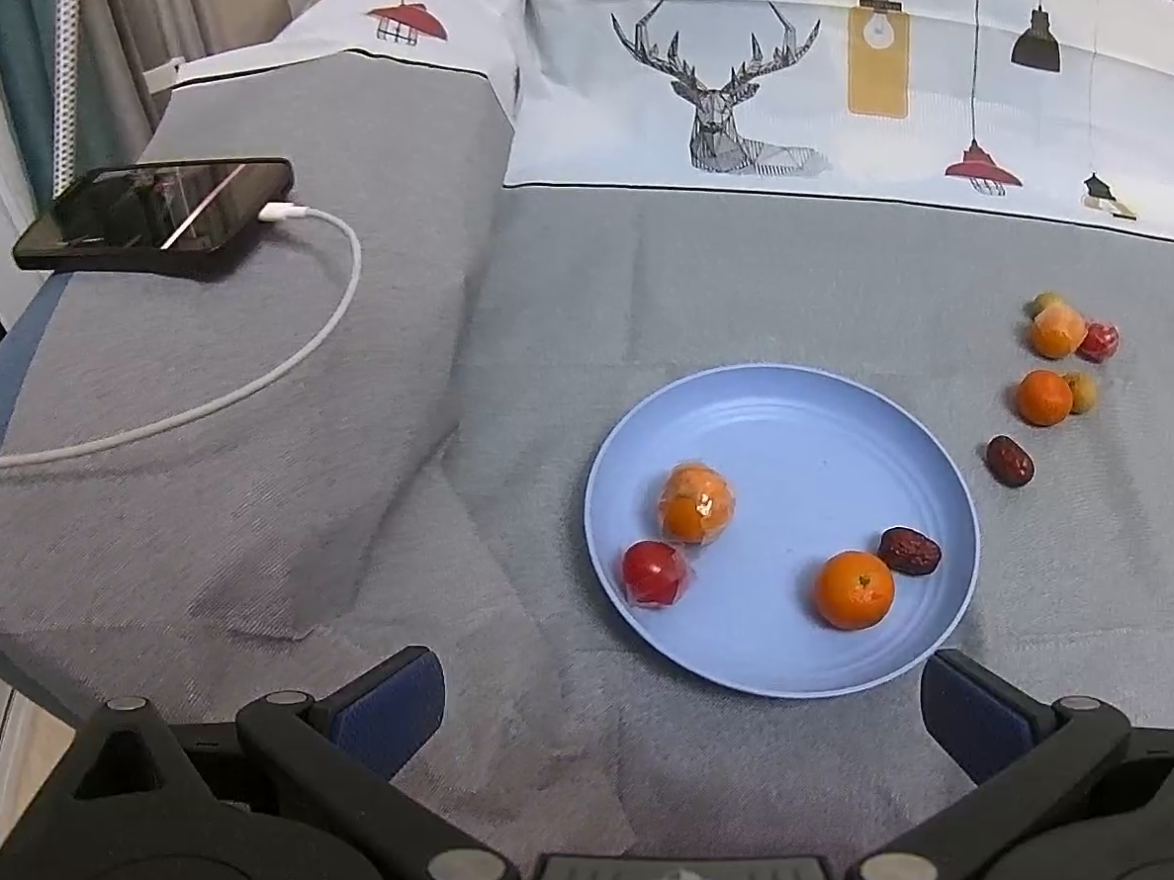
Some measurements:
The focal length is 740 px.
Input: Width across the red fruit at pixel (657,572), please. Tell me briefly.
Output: The red fruit at pixel (657,572): about 3.1 centimetres.
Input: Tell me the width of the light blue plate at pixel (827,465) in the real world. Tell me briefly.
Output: Probably around 20.1 centimetres.
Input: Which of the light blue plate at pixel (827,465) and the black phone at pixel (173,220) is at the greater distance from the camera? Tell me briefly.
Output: Probably the light blue plate.
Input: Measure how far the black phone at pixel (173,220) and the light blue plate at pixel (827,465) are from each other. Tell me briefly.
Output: Around 36.1 centimetres.
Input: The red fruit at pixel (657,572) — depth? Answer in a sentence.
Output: The camera is 33.5 centimetres from the red fruit at pixel (657,572).
